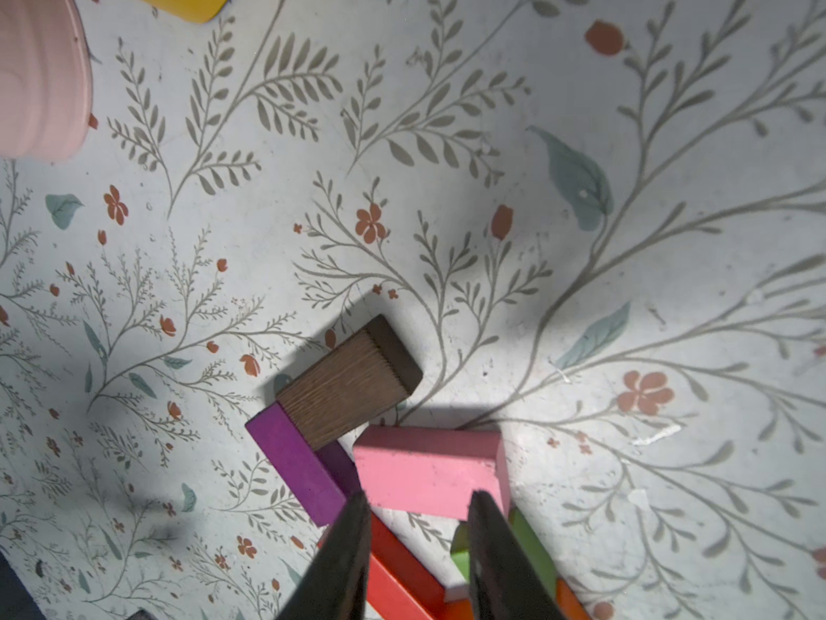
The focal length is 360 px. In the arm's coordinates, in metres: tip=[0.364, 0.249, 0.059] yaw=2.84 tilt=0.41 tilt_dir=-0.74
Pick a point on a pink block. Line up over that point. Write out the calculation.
Pink block: at (423, 469)
Where the gripper would land: (471, 411)
Offset right in the picture ≈ -0.013 m
Offset up in the picture ≈ -0.015 m
Picture right, in the arm's axes = (cos(yaw), sin(yaw)) = (cos(2.84), sin(2.84)) = (-0.955, 0.297)
Picture up, in the arm's axes = (-sin(yaw), cos(yaw)) = (-0.297, -0.955)
Move = offset right * picture right + offset up * picture up = -0.013 * (-0.955, 0.297) + (-0.015) * (-0.297, -0.955) = (0.017, 0.010) m
Goal = tip + move = (0.364, 0.249) + (0.017, 0.010) = (0.381, 0.259) m
Distance to move = sqrt(0.017^2 + 0.010^2) = 0.01972 m
Lined up to begin with (within 0.02 m)? 0.01972 < 0.02, so yes
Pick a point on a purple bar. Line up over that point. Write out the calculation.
Purple bar: at (307, 475)
Where the gripper would land: (471, 411)
Offset right in the picture ≈ -0.071 m
Offset up in the picture ≈ -0.039 m
Picture right, in the arm's axes = (cos(yaw), sin(yaw)) = (cos(2.84), sin(2.84)) = (-0.955, 0.297)
Picture up, in the arm's axes = (-sin(yaw), cos(yaw)) = (-0.297, -0.955)
Move = offset right * picture right + offset up * picture up = -0.071 * (-0.955, 0.297) + (-0.039) * (-0.297, -0.955) = (0.079, 0.016) m
Goal = tip + move = (0.364, 0.249) + (0.079, 0.016) = (0.443, 0.265) m
Distance to move = sqrt(0.079^2 + 0.016^2) = 0.081 m
Lined up to begin with (within 0.02 m)? 0.081 >= 0.02, so no
